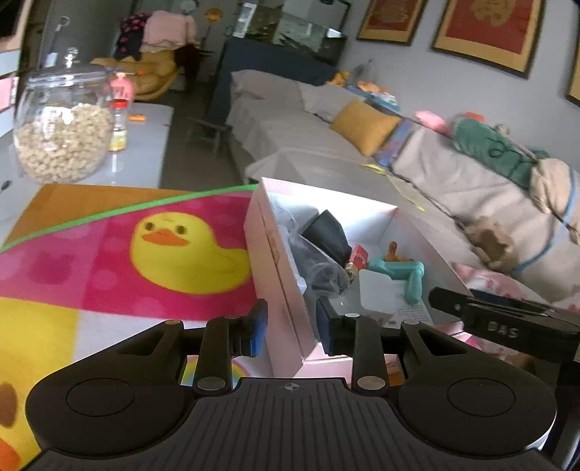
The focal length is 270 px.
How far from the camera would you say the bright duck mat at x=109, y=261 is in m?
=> 0.197
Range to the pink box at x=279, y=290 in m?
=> 0.188
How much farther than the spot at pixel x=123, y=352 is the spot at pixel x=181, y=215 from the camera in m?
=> 0.219
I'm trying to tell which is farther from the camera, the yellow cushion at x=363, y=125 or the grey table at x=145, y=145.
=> yellow cushion
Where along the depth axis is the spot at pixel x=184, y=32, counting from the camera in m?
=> 1.655
